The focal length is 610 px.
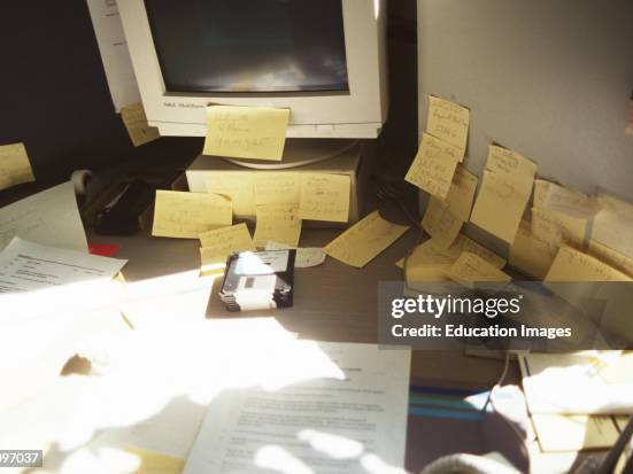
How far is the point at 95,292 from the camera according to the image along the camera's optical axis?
104 centimetres

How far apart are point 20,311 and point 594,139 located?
901 mm

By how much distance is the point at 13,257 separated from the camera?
1.10 meters

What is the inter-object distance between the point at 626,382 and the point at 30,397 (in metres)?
0.80

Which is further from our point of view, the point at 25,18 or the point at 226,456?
the point at 25,18

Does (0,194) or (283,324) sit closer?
(283,324)

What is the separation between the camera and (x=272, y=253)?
1.03 m

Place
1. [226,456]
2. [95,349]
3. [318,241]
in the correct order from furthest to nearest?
[318,241], [95,349], [226,456]

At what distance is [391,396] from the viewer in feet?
2.62

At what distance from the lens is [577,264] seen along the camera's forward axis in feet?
2.81

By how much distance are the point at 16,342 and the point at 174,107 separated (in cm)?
49

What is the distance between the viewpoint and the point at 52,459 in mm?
775

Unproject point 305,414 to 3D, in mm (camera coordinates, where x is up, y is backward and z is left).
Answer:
(-229, -788, 15)

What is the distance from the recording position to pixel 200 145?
1.38 meters

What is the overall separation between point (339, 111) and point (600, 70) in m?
0.44

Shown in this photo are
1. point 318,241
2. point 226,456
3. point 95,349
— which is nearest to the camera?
point 226,456

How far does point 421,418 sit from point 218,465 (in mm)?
257

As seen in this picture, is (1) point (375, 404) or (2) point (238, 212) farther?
(2) point (238, 212)

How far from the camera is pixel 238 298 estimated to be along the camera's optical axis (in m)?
0.95

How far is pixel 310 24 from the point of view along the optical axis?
99cm

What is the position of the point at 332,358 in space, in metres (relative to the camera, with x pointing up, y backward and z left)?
(-0.17, -0.86, -0.02)

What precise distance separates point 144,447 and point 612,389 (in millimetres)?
591

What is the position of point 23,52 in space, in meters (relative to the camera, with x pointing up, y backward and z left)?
(0.35, -1.17, 0.56)
